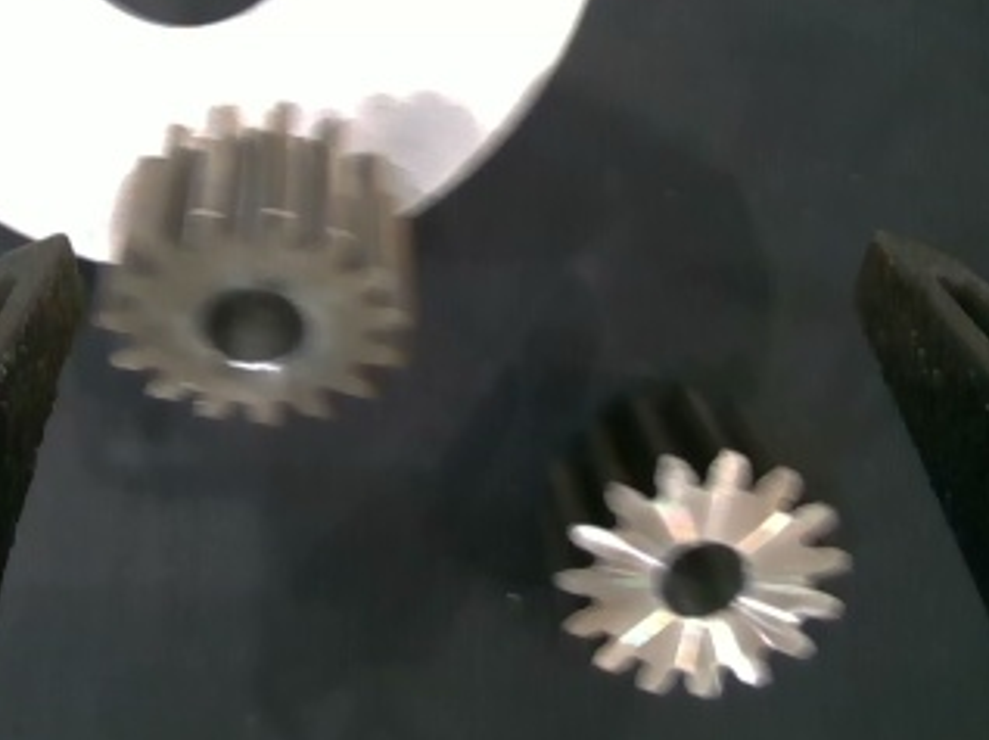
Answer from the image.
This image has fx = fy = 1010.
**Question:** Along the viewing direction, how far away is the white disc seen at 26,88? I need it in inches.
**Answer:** 6.7

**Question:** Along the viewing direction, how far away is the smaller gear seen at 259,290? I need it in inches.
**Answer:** 5.6

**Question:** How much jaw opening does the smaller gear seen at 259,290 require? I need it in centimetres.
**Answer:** 4.0

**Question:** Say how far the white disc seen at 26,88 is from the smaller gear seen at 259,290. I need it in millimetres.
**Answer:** 62

